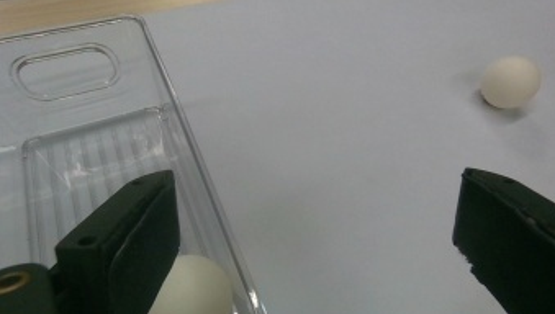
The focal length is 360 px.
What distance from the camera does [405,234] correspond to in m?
0.216

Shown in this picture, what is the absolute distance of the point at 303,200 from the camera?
0.226 meters

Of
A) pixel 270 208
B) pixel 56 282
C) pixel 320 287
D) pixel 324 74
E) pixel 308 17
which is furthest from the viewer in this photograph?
pixel 308 17

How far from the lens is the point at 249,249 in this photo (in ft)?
0.671

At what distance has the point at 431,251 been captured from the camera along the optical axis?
21.0 centimetres

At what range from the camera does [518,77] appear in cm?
25.8

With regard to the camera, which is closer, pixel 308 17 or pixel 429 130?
pixel 429 130

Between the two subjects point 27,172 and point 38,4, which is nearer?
point 27,172

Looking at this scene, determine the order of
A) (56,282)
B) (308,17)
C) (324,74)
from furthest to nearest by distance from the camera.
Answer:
(308,17), (324,74), (56,282)

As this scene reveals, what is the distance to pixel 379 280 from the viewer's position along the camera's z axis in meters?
0.198

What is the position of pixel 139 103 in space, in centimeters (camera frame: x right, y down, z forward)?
(-10.1, -3.9, 26.3)

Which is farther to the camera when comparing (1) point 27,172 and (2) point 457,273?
(1) point 27,172

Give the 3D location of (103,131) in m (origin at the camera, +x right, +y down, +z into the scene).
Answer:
(-0.120, -0.017, 0.247)

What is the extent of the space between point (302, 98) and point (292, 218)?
103mm

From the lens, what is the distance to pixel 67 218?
20.9 cm

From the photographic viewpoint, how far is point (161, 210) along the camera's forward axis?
8.5 cm

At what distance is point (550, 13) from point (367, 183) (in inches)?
12.41

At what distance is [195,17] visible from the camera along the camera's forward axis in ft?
1.076

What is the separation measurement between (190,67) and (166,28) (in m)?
0.056

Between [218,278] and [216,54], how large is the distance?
7.80 inches

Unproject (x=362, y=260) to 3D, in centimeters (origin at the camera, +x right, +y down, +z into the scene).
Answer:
(4.9, 6.1, 20.4)

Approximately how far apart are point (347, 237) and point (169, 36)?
0.226 m

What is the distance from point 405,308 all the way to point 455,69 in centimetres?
21.7
